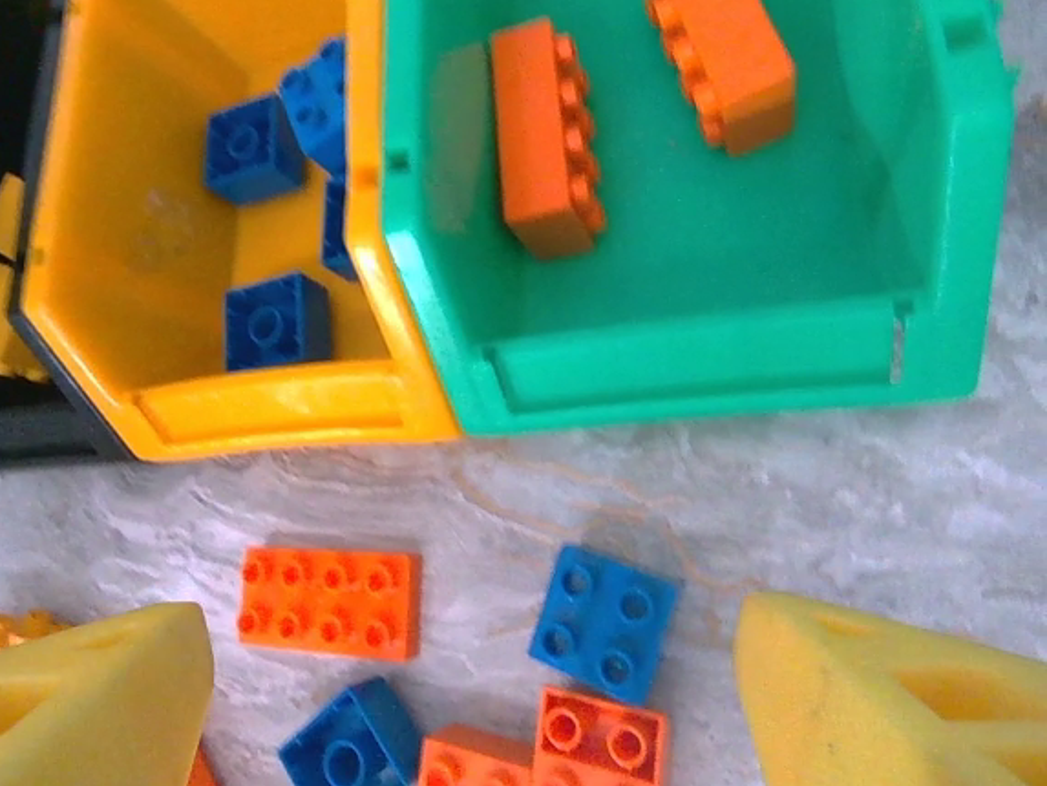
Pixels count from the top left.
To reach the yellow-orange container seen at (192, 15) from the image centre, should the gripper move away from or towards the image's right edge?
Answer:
away from
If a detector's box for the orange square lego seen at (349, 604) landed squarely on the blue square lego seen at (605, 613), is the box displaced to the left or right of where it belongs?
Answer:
right
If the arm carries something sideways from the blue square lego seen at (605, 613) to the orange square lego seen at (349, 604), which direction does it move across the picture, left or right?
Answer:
left
